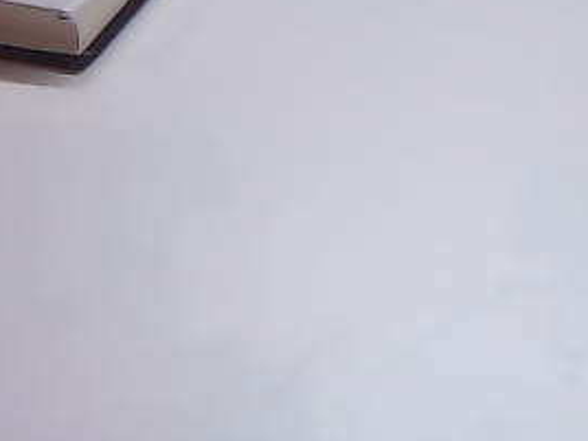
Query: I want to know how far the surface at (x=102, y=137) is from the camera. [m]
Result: 0.334
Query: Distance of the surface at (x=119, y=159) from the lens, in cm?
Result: 32.5
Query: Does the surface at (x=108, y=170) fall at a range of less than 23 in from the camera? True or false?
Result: True.
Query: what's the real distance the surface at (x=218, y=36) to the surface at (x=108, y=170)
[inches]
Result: 3.2
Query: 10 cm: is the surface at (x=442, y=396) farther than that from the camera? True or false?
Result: True.
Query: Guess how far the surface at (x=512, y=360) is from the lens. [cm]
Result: 25.8
